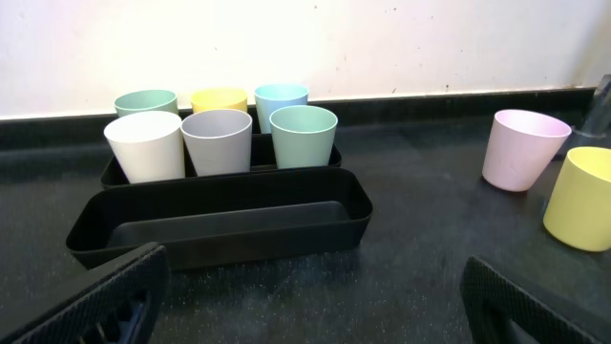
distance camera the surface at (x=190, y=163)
35.2 centimeters
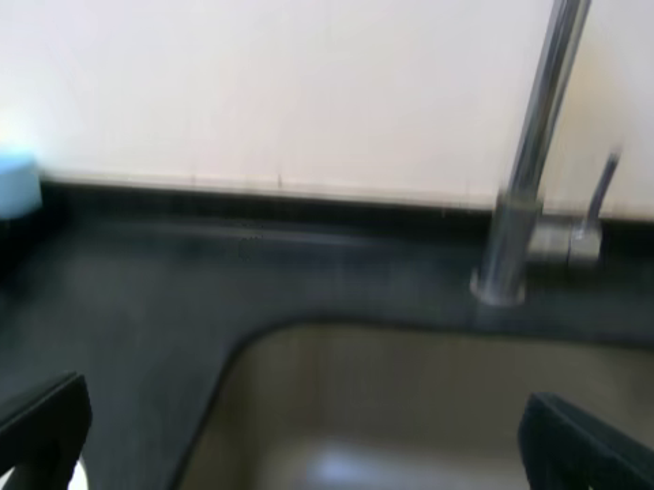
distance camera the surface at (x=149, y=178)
50.9 centimeters
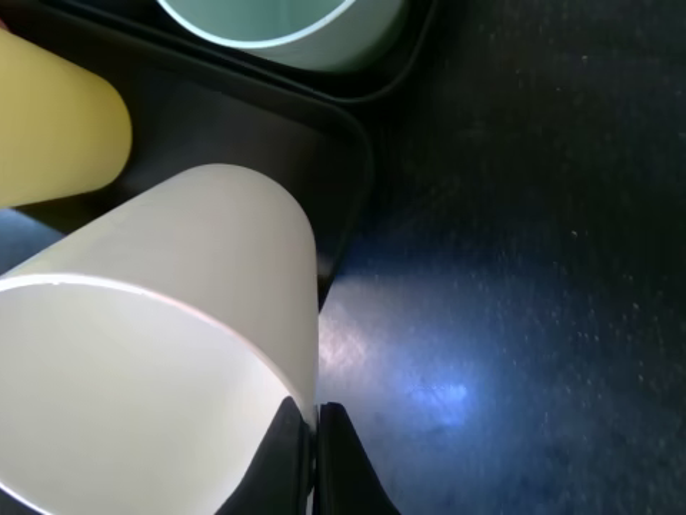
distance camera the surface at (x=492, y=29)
16.9 centimeters
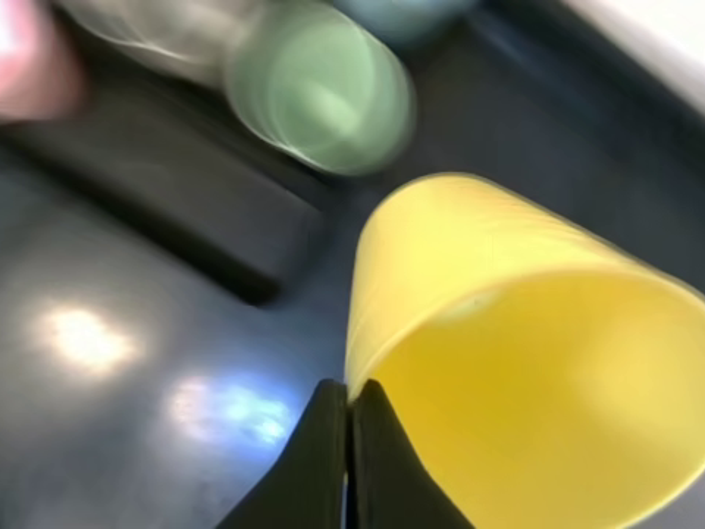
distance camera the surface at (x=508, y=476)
11.8 centimeters
